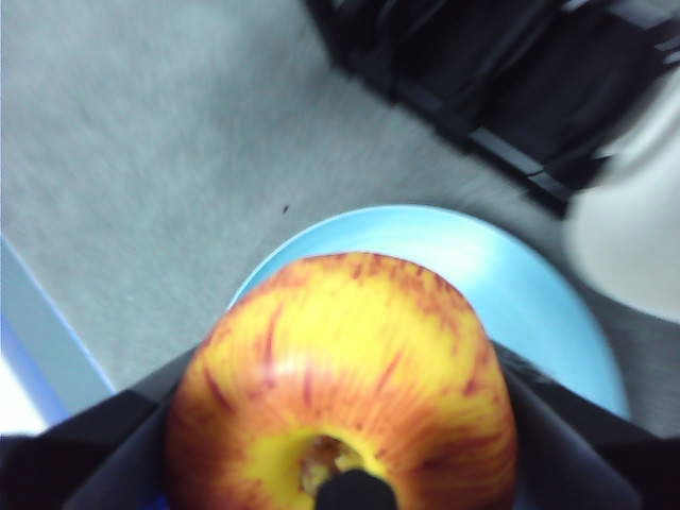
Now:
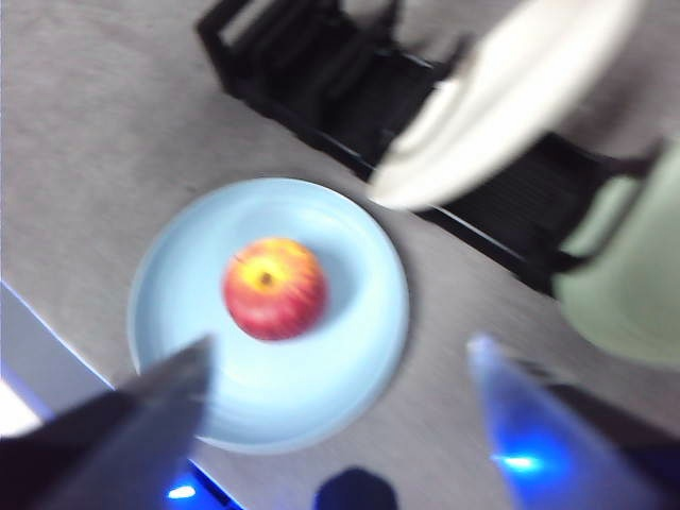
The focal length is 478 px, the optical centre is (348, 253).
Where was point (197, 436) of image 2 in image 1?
on the gripper
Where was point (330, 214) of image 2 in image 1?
[487, 258]
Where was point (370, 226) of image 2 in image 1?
[554, 287]
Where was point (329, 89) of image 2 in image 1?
[505, 65]
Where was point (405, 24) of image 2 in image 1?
out of view
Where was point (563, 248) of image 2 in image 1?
out of view
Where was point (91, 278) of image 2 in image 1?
[160, 324]
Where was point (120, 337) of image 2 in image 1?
hidden
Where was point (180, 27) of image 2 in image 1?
out of view
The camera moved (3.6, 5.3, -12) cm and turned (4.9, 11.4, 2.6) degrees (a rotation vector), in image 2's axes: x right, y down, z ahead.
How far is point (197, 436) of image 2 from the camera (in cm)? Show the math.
Match in image 1: it moves with the camera, so can't triangulate
Depth ~ 10.7 cm
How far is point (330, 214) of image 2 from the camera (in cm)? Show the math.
Match in image 1: (487, 258)
Lens distortion: small
Without the rotation = (487, 258) rotated by (-4.9, -11.4, -2.6) degrees = (390, 294)
Disparity in y = 294 - 214 = 80 px
Pixels from centre = 294 - 253 = 41 px
Depth = (focal length * move down - pixels from centre * move ahead) / disparity = (478 * 5.3 - 41 * (-12)) / 80 = (2533.4 - (-492)) / 80 = 3025.4 / 80 = 37.8 cm
